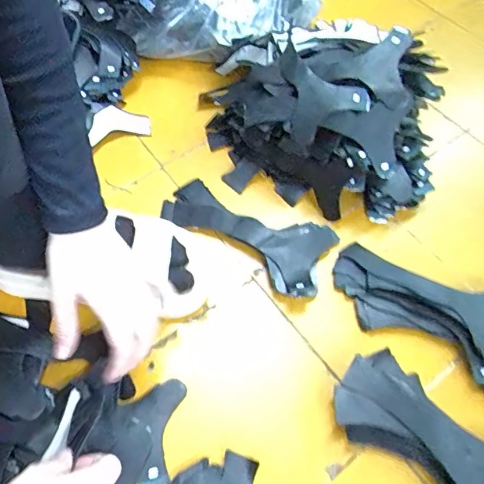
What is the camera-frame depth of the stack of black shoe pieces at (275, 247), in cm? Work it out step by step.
Edges: (161, 208), (315, 264)
Physical span parallel to the image plane ≈ 20.1 cm
Span in the image = √((315 - 161)² + (264 - 208)²) = 164 px
Focal length ≈ 450 px
Distance from the camera = focal length · physical span / span in the image = 450 · 20.1 / 164 = 55.2 cm
